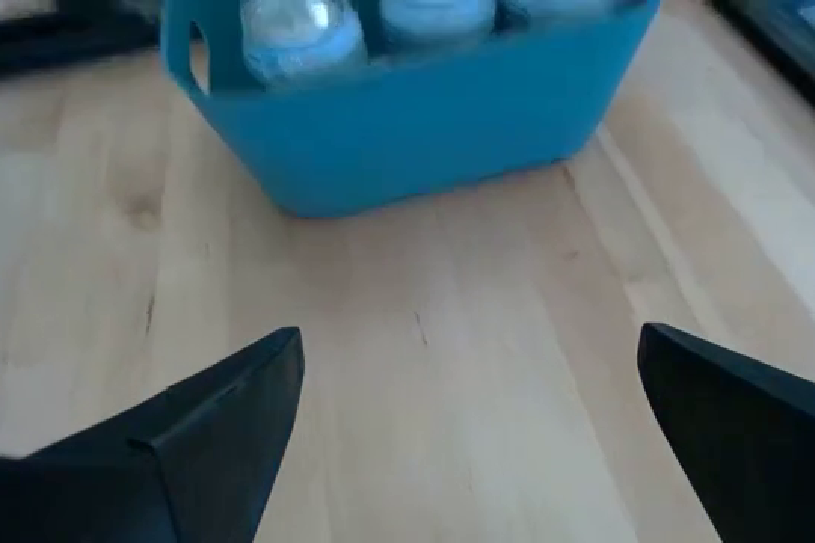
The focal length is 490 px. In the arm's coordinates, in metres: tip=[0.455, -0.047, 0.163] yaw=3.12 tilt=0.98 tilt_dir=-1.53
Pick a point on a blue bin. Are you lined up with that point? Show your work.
Blue bin: at (417, 112)
Where the gripper would land, going straight down: (479, 499)
Gap right in the picture: about -0.024 m
Gap up in the picture: about 0.174 m
Picture right, in the arm's axes = (cos(yaw), sin(yaw)) = (cos(3.12), sin(3.12)) = (-1.000, 0.022)
Picture up, in the arm's axes = (-sin(yaw), cos(yaw)) = (-0.022, -1.000)
Move = gap right * picture right + gap up * picture up = -0.024 * (-1.000, 0.022) + 0.174 * (-0.022, -1.000) = (0.020, -0.175) m
Goal = tip + move = (0.455, -0.047) + (0.020, -0.175) = (0.475, -0.222) m
Distance to move = sqrt(0.020^2 + (-0.175)^2) = 0.176 m
Lined up (within 0.02 m)? 0.176 >= 0.02, so no
